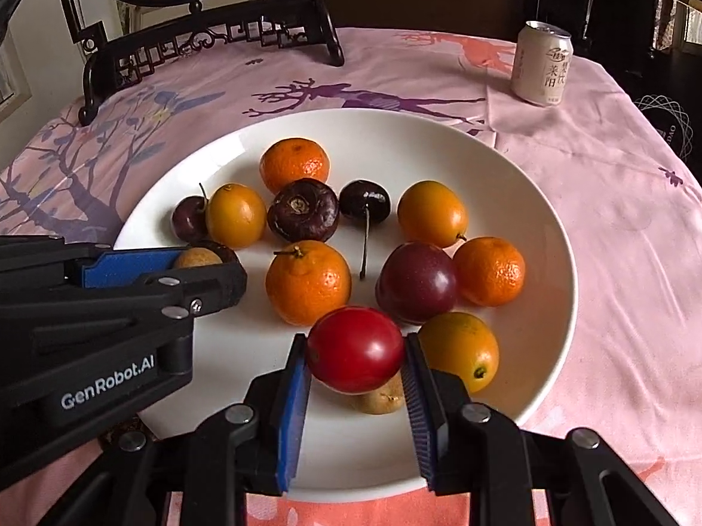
With the photo rotated by two full turns, is the small shiny red tomato @ x=355, y=349 to the right or left of the pale drink can @ x=542, y=63? -> left
Seen from behind a backlit sign showing this photo, does the small shiny red tomato @ x=355, y=349 appear to the left or right of the pale drink can @ x=542, y=63? -> right
Picture a shutter sliding up over the image from the bottom. Which gets covered first: the pale drink can @ x=542, y=63 or the small shiny red tomato @ x=355, y=349? -> the small shiny red tomato
At a constant speed, which of the small shiny red tomato @ x=355, y=349 or the pale drink can @ x=542, y=63 would the camera reach sooner if heading straight for it? -> the small shiny red tomato
